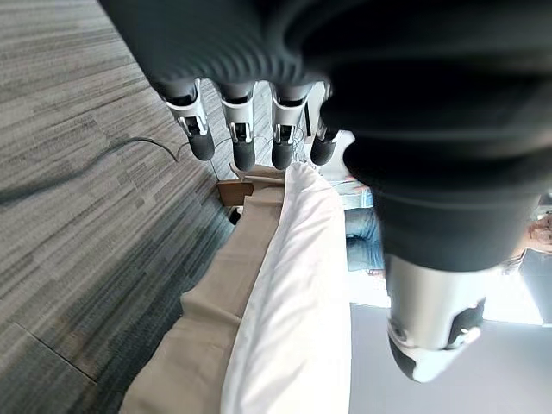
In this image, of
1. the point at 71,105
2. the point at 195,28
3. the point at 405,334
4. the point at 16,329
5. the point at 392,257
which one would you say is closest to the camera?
the point at 195,28

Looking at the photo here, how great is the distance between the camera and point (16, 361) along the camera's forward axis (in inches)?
20.96

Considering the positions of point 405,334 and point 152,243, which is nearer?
point 405,334

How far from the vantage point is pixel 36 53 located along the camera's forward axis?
0.565m

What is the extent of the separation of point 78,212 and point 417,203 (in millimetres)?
785

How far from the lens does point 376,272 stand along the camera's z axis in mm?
1312

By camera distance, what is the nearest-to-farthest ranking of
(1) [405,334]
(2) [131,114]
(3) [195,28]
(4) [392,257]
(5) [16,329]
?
(3) [195,28] < (4) [392,257] < (1) [405,334] < (5) [16,329] < (2) [131,114]

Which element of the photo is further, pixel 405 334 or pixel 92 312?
pixel 92 312

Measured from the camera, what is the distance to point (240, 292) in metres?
0.635

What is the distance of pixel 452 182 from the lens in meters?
0.056

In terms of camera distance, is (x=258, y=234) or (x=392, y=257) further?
(x=258, y=234)

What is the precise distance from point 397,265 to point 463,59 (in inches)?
2.25

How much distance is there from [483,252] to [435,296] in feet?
0.074

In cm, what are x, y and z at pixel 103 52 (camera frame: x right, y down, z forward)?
(-46.7, -44.7, 70.8)

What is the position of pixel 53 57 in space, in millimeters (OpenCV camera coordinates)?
(-509, -369, 598)

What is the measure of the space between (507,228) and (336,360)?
1.855ft

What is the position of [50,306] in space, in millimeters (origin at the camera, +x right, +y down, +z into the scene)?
(-508, 185, 593)

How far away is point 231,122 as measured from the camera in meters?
0.147

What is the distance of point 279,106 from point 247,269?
1.957 feet

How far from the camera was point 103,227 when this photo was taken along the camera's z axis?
708 mm

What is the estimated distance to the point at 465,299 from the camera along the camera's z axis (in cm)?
8.1

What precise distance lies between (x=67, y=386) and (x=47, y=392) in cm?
4.5

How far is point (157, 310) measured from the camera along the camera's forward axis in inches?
34.49
